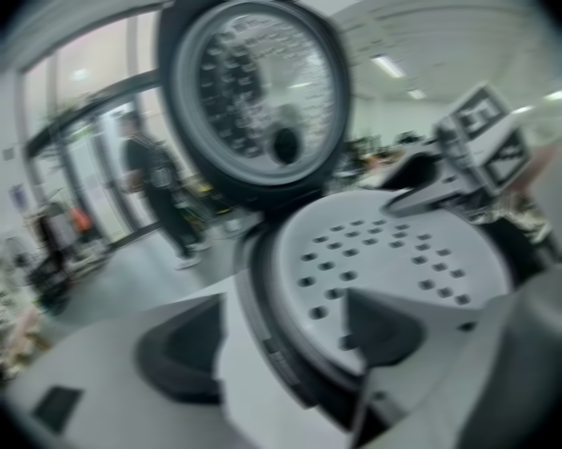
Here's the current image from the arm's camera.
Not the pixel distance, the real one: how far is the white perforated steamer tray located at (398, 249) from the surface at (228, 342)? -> ~311mm
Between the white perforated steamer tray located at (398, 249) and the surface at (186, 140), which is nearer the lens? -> I'd say the surface at (186, 140).
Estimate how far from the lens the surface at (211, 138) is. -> Estimated at 117mm.
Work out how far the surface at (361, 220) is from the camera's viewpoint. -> It's 158mm away.
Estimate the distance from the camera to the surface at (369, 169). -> It's about 3406mm away.
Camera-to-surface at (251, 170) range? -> I'd estimate 156mm.
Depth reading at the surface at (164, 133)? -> Roughly 1904mm from the viewpoint.
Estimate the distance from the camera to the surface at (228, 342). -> It's about 229mm away.
